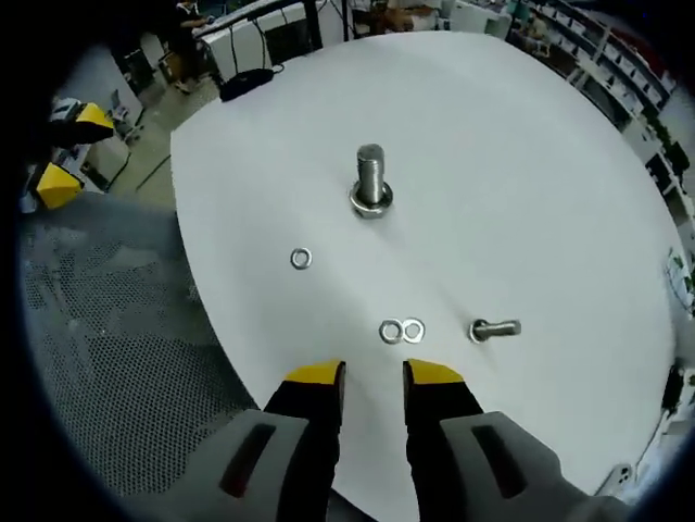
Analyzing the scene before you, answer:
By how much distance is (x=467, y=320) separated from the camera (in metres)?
0.17

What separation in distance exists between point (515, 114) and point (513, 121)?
0.03 meters

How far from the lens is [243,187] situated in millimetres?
225

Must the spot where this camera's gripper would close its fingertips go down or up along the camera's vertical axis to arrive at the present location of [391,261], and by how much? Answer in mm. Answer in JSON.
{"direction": "up", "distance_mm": 55}

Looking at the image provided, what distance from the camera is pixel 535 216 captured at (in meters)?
0.20

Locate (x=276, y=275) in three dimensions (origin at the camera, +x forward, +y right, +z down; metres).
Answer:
(0.191, -0.076, 0.013)

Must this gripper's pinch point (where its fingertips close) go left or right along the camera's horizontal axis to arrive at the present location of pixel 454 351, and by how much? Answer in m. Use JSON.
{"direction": "right", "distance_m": 0.062}

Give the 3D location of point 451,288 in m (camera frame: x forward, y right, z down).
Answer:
(0.182, 0.074, 0.024)

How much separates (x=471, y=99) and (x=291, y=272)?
36.9cm

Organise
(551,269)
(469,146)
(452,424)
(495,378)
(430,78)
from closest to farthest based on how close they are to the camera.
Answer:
1. (452,424)
2. (495,378)
3. (551,269)
4. (469,146)
5. (430,78)

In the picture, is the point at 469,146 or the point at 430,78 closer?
the point at 469,146

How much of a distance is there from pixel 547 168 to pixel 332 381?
359 millimetres

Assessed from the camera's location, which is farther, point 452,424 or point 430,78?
point 430,78

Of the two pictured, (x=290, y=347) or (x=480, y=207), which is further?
(x=480, y=207)

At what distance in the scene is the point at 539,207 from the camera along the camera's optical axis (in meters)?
0.21

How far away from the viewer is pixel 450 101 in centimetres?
26.8

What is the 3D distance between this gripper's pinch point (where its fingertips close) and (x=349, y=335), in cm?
5.1

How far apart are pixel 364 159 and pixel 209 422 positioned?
269 mm

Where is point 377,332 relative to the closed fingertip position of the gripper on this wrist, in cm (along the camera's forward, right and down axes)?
(4.6, 0.0, 0.1)

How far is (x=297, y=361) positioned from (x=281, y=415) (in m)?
0.12

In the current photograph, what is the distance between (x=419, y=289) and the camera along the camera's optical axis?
7.21 inches

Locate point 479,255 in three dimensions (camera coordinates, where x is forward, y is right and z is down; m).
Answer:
(0.191, 0.106, -0.005)

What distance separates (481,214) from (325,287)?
0.16m

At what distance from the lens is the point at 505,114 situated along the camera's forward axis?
0.864ft

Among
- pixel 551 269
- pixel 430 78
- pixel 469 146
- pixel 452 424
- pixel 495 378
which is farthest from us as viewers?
pixel 430 78

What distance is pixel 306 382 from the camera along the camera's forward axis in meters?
0.08

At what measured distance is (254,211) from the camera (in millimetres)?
213
